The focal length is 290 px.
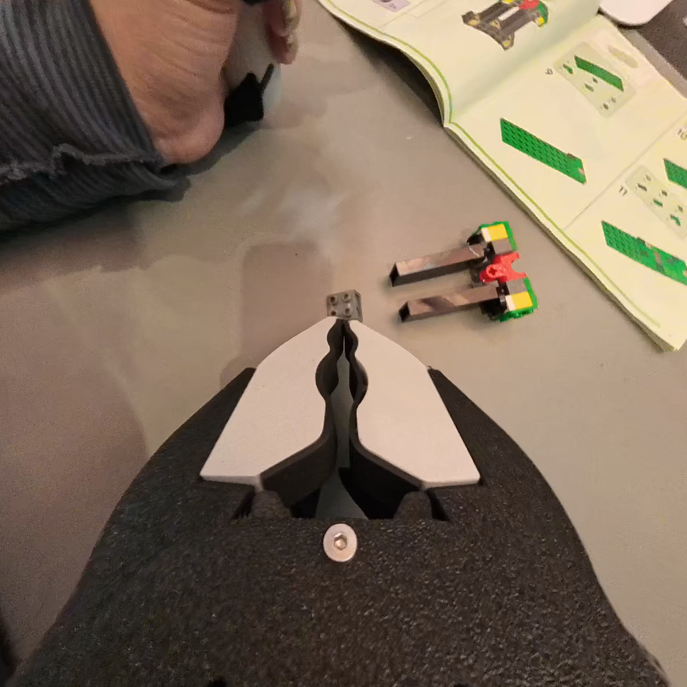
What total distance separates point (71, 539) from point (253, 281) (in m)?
0.143

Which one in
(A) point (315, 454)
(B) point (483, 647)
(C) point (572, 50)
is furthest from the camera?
(C) point (572, 50)

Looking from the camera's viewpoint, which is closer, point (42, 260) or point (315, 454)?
point (315, 454)

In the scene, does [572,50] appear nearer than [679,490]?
No

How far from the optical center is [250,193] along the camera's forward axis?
166 mm

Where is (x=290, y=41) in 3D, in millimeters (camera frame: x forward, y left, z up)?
(131, 24, 137)

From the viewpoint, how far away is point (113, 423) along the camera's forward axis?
137 mm

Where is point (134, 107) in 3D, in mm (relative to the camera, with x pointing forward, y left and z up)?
(111, 81, 91)

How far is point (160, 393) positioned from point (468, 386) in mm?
160

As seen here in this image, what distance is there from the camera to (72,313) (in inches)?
5.64

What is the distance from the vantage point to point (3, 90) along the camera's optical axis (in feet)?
0.324

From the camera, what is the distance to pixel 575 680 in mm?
37

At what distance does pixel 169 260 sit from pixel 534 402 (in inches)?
8.46

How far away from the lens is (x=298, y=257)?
0.163 metres

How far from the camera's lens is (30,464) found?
130 millimetres

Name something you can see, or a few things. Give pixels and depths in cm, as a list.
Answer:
- sub-assembly (458, 301): 15.0 cm
- open instruction booklet (557, 111): 20.1 cm

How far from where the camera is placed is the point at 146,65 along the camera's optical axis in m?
0.104

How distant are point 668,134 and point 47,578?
449mm
